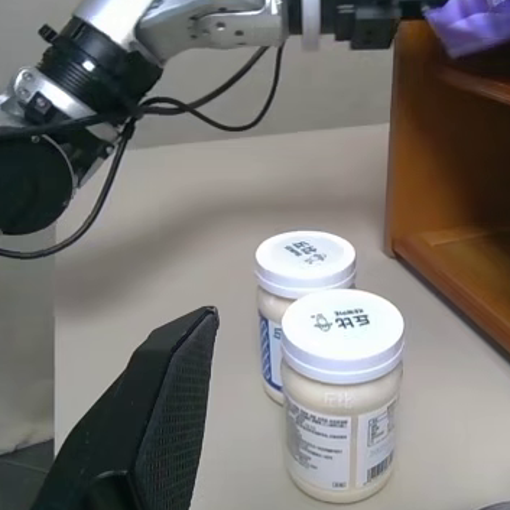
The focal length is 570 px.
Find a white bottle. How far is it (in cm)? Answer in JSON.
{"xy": [341, 335], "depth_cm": 23.4}
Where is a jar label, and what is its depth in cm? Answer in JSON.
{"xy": [268, 328], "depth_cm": 29.7}
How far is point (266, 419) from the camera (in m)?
0.309
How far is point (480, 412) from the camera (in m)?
0.310
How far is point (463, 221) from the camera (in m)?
0.448
